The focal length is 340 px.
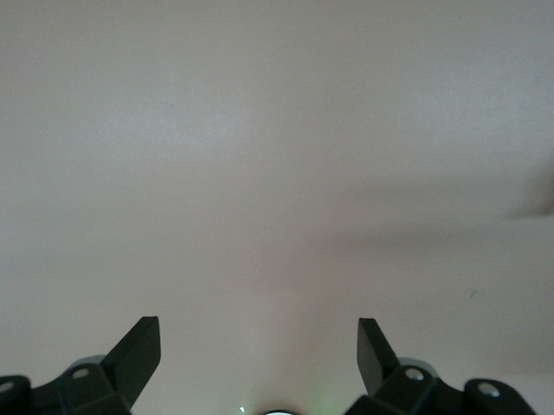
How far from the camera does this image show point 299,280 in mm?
638

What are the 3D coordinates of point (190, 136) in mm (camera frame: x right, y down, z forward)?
(-158, -134, 597)

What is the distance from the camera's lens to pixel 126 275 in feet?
2.127

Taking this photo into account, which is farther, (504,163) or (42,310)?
(42,310)

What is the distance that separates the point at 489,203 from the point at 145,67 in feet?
2.148

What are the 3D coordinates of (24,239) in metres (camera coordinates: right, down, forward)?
(-0.493, 0.054, 0.642)

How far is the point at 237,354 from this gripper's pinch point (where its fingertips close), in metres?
0.559

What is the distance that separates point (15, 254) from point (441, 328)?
842 millimetres

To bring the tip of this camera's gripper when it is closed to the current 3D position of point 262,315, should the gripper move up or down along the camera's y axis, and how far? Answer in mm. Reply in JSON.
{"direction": "down", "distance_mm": 140}

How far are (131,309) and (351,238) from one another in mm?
453

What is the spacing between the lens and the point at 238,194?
612 mm

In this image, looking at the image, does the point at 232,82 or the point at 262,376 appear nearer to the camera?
the point at 232,82

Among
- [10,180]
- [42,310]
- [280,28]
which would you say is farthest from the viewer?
[42,310]

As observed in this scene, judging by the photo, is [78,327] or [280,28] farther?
[78,327]

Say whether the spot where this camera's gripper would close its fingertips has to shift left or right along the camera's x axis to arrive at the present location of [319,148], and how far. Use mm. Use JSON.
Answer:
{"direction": "right", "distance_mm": 81}

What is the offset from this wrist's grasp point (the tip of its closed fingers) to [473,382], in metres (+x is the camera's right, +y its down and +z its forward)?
(0.067, -0.012, -0.067)

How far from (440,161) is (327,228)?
0.231 metres

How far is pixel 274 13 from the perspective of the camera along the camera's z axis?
1.823ft

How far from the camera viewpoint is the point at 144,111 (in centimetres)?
59.2

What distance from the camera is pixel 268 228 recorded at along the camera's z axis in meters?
0.622

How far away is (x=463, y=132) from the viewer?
57.9 cm

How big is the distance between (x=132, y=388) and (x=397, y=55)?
0.602m

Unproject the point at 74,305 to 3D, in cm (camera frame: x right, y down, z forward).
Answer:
(-41.0, 18.8, 66.3)

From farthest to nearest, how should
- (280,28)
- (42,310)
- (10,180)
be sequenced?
(42,310) > (10,180) > (280,28)

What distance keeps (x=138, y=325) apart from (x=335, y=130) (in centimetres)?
50.9

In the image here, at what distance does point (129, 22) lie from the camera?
0.566m

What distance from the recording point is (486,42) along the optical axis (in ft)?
1.813
